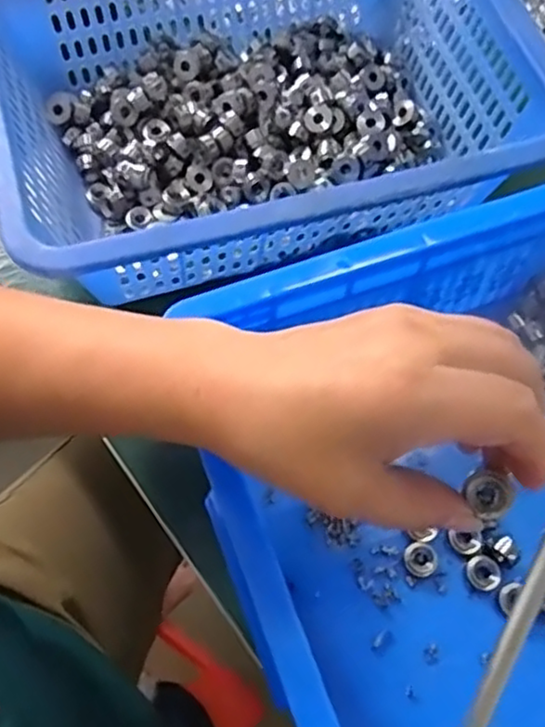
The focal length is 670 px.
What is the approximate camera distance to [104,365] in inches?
10.58

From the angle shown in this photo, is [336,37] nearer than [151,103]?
No

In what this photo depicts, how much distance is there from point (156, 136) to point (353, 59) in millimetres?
166

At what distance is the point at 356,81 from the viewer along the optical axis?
519 millimetres

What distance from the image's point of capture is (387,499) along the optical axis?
24.8 cm

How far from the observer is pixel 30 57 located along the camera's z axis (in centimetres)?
51.6

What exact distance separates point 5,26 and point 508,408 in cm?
46.6

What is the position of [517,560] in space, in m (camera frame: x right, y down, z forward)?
(0.145, 0.118, 0.400)

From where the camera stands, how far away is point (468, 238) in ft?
1.297

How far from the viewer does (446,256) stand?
399 mm

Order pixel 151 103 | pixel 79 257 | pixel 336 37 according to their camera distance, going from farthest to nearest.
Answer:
pixel 336 37, pixel 151 103, pixel 79 257

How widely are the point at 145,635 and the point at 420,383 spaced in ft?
1.568

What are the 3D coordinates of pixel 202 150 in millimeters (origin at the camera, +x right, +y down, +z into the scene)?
(-52, -152, 491)

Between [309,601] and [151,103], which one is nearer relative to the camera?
[309,601]

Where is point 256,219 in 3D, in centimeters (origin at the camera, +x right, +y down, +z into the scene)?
(-1.0, -8.0, 38.3)

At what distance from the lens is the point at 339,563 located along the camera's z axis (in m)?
0.404

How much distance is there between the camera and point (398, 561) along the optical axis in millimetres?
404

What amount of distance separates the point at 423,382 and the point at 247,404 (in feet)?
0.207

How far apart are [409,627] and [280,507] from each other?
102 millimetres

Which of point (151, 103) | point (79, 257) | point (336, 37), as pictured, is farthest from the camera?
point (336, 37)

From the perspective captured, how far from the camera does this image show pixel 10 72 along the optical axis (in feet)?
1.533

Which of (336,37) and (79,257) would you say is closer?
(79,257)

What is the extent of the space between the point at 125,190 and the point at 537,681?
0.421m
